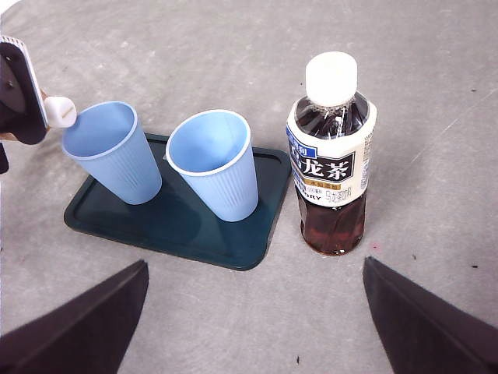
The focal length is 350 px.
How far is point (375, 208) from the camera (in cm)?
38.2
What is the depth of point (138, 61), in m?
0.621
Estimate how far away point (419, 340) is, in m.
0.087
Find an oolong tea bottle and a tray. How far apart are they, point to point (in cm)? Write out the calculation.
Oolong tea bottle: pixel (332, 156), depth ≈ 23.1 cm
Tray: pixel (167, 230), depth ≈ 41.0 cm
Difference in the image plane ≈ 16.9 cm
Depth difference = 41.0 − 23.1 = 17.9 cm
Straight-line distance = √(difference in the image plane² + depth difference²) = √(16.9² + 17.9²) = 24.6 cm
